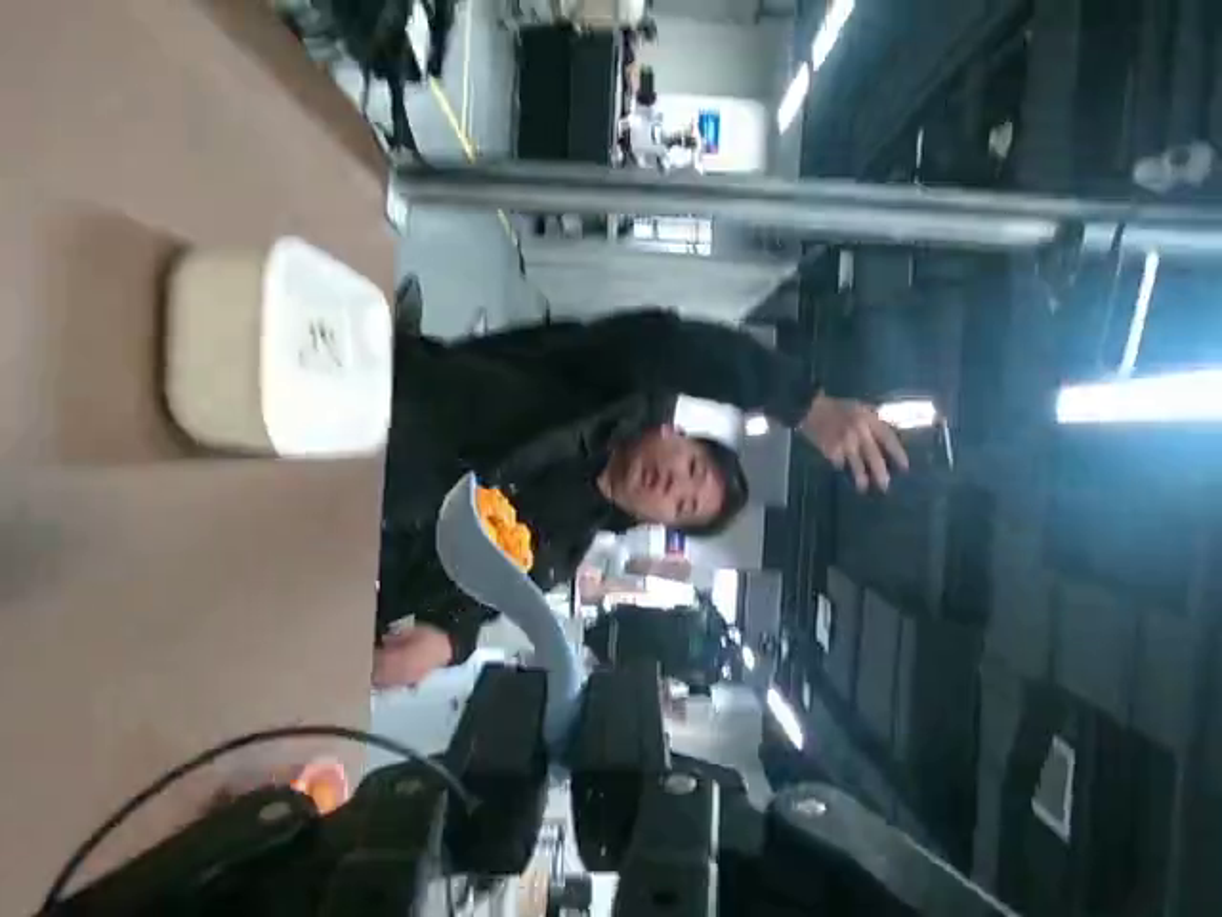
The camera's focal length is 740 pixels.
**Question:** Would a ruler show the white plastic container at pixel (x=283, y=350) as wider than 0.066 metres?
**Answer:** Yes.

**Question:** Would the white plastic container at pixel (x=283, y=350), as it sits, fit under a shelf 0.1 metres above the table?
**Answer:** Yes.

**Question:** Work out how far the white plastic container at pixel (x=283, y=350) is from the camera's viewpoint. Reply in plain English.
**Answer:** The camera is 0.393 metres from the white plastic container at pixel (x=283, y=350).

